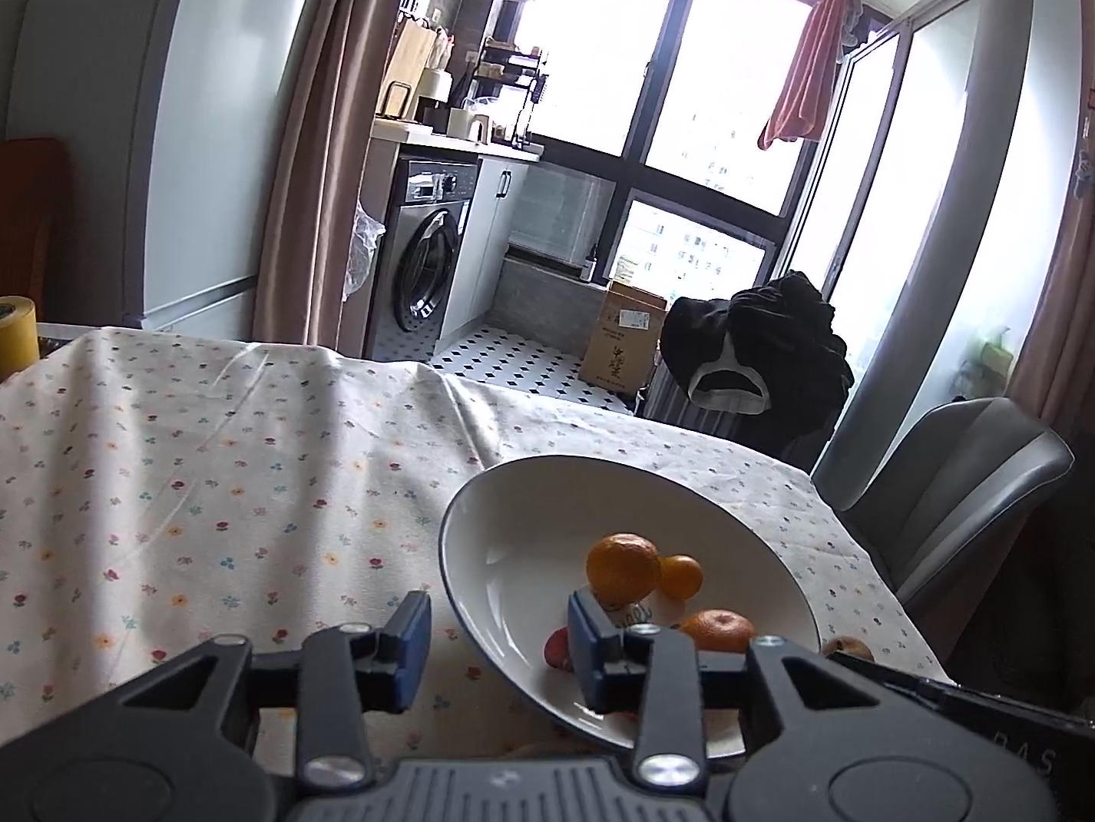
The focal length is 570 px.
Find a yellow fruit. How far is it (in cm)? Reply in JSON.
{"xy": [622, 564], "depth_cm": 27.8}
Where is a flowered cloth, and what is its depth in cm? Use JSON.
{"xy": [148, 494], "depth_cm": 27.1}
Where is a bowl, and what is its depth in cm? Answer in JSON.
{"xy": [519, 529], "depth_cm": 30.6}
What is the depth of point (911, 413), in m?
1.063
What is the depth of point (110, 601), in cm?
19.7
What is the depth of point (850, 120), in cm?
166.5
